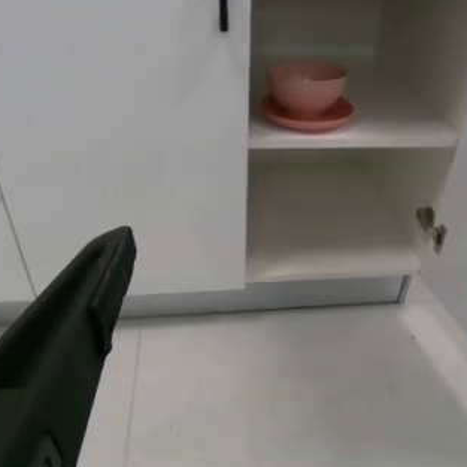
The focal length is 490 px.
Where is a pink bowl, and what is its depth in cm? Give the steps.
Position in the image: (308, 82)
Opposite edges: (270, 89), (343, 89)
Apparent span = 343 − 270 = 73 px
Physical span ≈ 12.8 cm
Distance = focal length × physical span / apparent span = 490 × 12.8 / 73 = 85.9 cm
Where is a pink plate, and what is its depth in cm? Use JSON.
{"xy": [334, 117], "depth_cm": 87.1}
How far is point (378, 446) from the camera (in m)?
0.842
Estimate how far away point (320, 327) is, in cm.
104.8
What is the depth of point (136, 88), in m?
0.719
